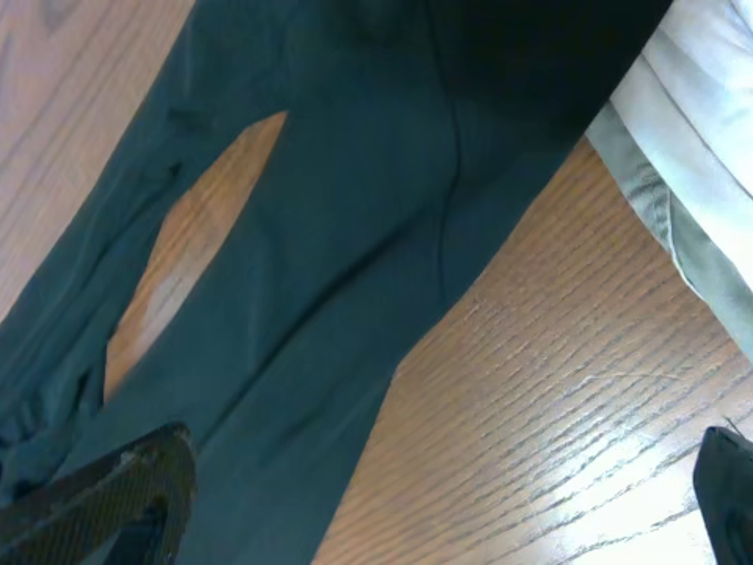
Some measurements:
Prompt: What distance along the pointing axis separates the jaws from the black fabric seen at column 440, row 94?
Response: Roughly 15.2 centimeters.

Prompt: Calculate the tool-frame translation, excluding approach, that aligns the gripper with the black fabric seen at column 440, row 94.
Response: Left by 0.3 centimeters, up by 5.3 centimeters.

